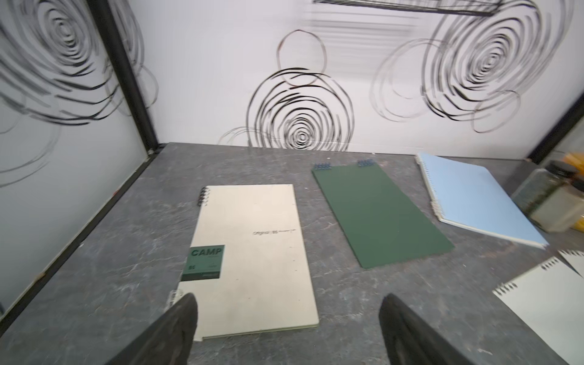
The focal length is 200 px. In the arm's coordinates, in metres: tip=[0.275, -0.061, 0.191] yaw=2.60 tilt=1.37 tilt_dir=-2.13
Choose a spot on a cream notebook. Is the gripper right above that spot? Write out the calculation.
Cream notebook: pixel (252, 252)
Going straight down, the gripper lands: below the image
Error right in the image ≈ -0.041 m
Error up in the image ≈ 0.150 m
Image right, in the arm's axes = (cos(yaw), sin(yaw)) = (cos(2.60), sin(2.60)) = (-0.857, 0.516)
Image up, in the arm's axes = (-sin(yaw), cos(yaw)) = (-0.516, -0.857)
Move = error right × image right + error up × image up = -0.041 × (-0.857, 0.516) + 0.150 × (-0.516, -0.857) = (-0.042, -0.150) m
New position = tip + move = (0.275, -0.061) + (-0.042, -0.150) = (0.233, -0.211) m
Length of the move = √((-0.042)² + (-0.150)²) = 0.156 m
Lined up (within 0.02 m)? 0.156 ≥ 0.02, so no
